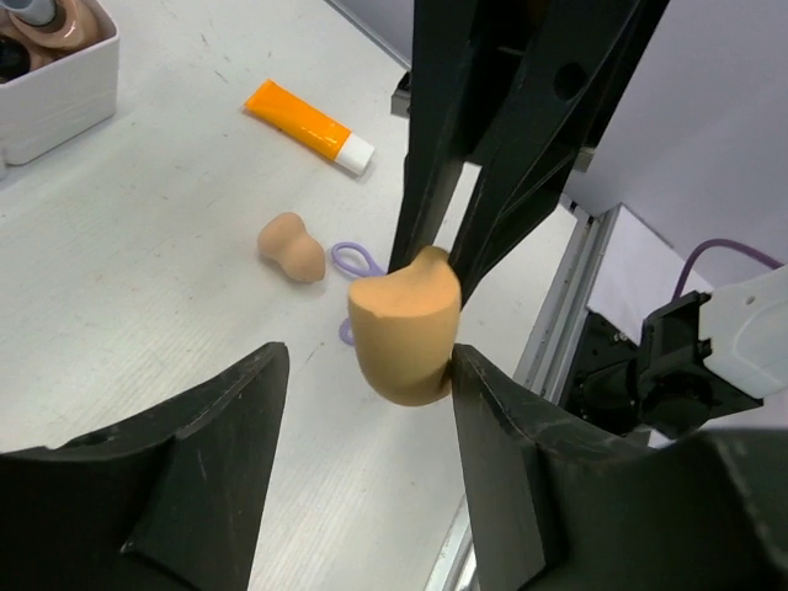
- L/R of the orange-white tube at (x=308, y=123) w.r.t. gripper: Left
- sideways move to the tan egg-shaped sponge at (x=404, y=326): Right: 1 cm
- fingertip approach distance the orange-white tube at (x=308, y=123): 31 cm
